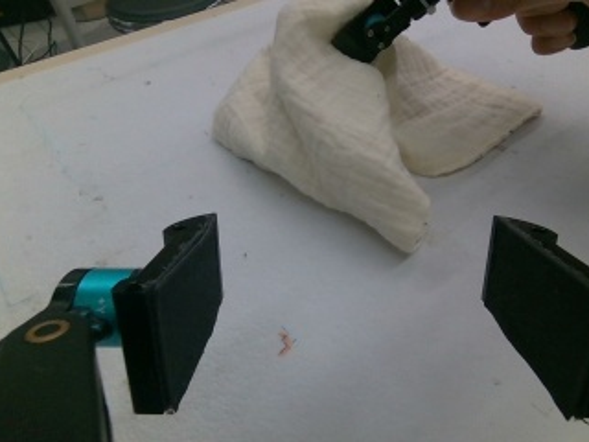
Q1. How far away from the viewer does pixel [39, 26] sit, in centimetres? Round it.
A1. 155 centimetres

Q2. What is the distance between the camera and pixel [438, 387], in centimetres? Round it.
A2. 16 centimetres

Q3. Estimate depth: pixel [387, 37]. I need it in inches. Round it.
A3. 9 inches

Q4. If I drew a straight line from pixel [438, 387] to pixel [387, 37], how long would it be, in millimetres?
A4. 185 millimetres

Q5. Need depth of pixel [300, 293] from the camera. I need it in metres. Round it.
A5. 0.19 metres

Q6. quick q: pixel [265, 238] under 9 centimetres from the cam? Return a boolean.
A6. false

